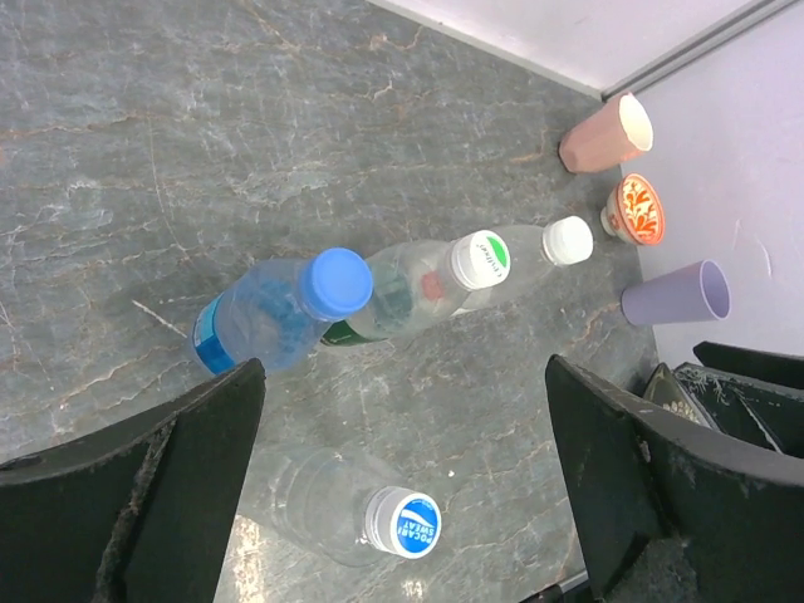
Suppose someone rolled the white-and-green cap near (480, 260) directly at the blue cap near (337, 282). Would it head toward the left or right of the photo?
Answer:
Left
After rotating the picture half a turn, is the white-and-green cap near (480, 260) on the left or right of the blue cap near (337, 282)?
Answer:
Left
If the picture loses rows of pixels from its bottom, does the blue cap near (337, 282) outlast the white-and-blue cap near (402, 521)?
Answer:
Yes
